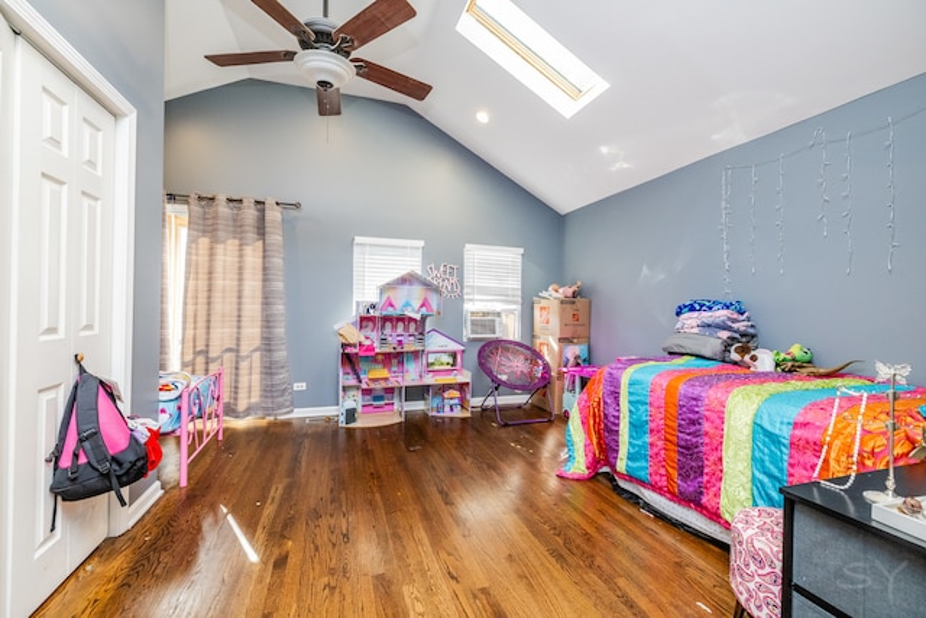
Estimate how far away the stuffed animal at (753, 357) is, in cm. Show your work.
Endpoints: (730, 351), (776, 364)
Real size ~ 31.8 cm
Apparent size = sqrt((776 - 730)**2 + (364 - 351)**2) = 48 px
Focal length ~ 380 px
Distance from the camera = focal length * real size / apparent size = 380 * 31.8 / 48 = 251.8 cm
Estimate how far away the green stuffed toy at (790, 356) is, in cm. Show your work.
Endpoints: (773, 356), (812, 352)
Real size ~ 24.5 cm
Apparent size = sqrt((812 - 773)**2 + (356 - 352)**2) = 39 px
Distance from the camera = focal length * real size / apparent size = 380 * 24.5 / 39 = 238.7 cm
